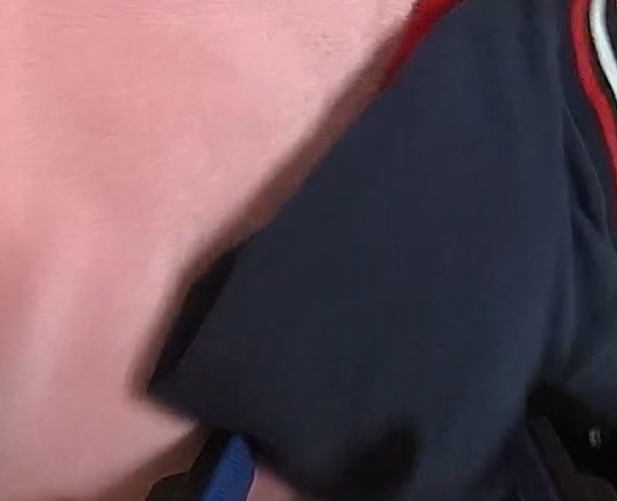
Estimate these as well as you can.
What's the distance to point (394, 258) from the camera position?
11.6 cm

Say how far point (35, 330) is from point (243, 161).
5.4 cm

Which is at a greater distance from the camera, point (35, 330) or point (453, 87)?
point (453, 87)

